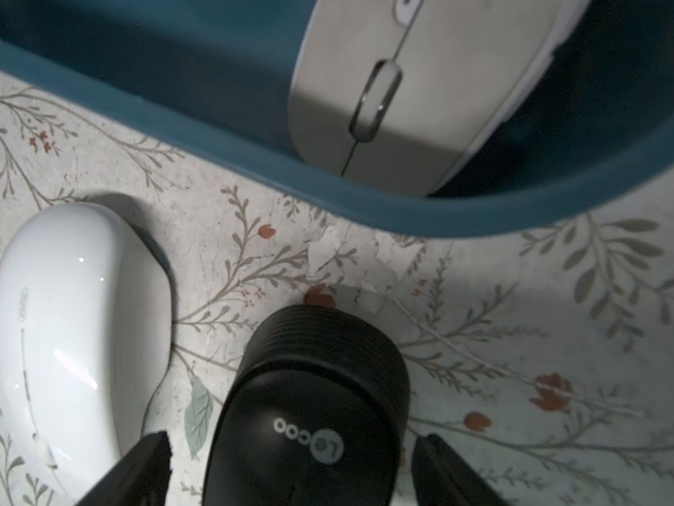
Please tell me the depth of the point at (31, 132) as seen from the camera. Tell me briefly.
Somewhere near 14 centimetres.
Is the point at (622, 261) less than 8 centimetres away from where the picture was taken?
No
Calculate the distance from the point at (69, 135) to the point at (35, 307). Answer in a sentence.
It comes to 8 centimetres.
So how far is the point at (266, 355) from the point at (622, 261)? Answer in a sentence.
It's about 12 centimetres.
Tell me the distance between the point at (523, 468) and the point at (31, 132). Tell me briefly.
Estimated: 24 centimetres.
